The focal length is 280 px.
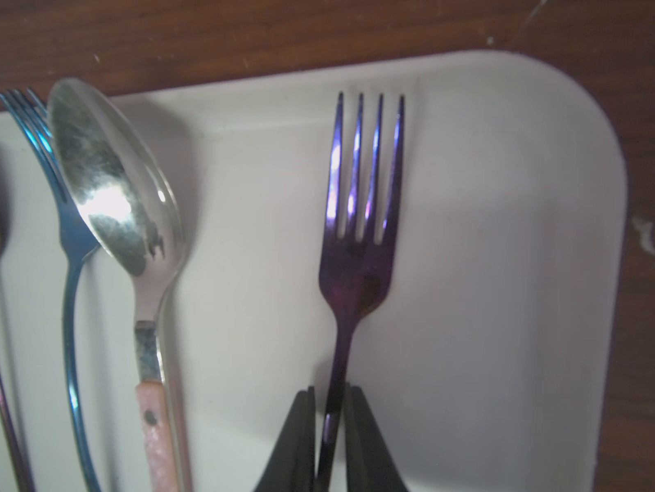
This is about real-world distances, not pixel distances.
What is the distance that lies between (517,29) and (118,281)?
162 millimetres

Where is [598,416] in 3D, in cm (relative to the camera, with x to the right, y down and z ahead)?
(7.6, 4.5, 7.9)

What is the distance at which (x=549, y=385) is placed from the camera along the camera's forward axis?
8.2cm

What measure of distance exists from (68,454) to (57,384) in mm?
35

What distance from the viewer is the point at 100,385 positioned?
0.124m

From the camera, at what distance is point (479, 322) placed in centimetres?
8.5

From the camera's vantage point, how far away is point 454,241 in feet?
0.278

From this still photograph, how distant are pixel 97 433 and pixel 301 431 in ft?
0.398

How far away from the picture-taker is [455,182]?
0.273ft

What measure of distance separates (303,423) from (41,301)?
0.464 ft

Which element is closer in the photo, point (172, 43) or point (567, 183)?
point (567, 183)

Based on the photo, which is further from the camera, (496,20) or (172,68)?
(172,68)

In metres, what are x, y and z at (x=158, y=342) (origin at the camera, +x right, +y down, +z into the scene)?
(-0.067, 0.036, 0.105)

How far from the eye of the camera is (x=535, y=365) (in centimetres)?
8.3

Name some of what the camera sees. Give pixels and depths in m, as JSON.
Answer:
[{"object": "purple fork", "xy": [357, 263], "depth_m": 0.088}]

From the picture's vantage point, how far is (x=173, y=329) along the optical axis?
11.1cm

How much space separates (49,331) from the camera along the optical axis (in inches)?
5.03
